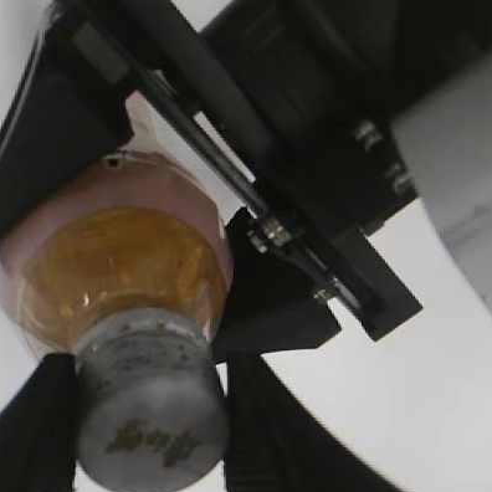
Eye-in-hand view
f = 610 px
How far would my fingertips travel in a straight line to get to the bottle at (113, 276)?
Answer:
around 2.7 centimeters
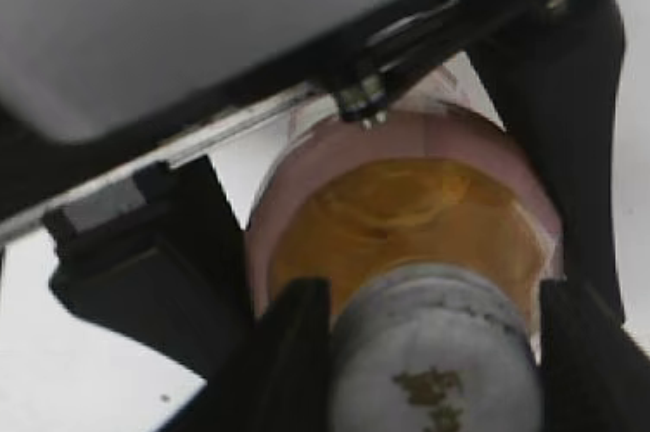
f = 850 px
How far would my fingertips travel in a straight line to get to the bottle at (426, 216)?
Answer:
around 2.1 centimeters
